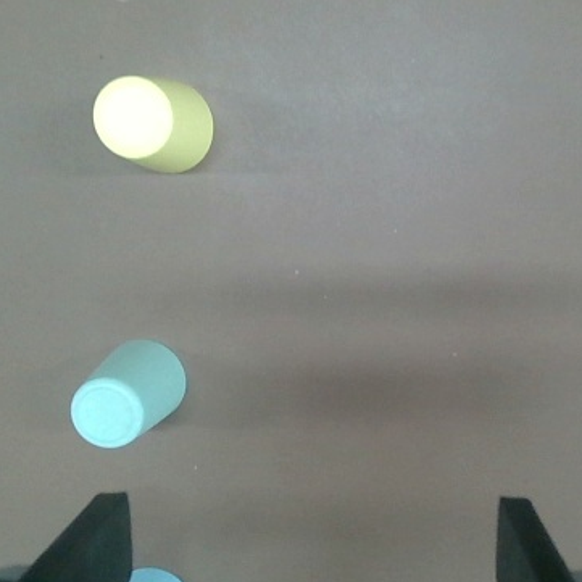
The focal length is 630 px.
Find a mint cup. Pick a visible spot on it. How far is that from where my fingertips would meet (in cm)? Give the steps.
Where the fingertips would meet: pixel (320, 511), depth ≈ 16.4 cm
Mint cup: pixel (137, 386), depth ≈ 47.7 cm
Forward = object depth - fingertip depth = 47.7 - 16.4 = 31.3 cm
Right of the fingertips ≈ -16.1 cm
Down from the fingertips ≈ 1.8 cm
Distance = √(forward² + right² + down²) = √(31.3² + (-16.1)² + 1.8²) = 35.2 cm
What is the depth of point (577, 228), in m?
0.53
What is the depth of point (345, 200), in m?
0.52
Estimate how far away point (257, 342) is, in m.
0.54
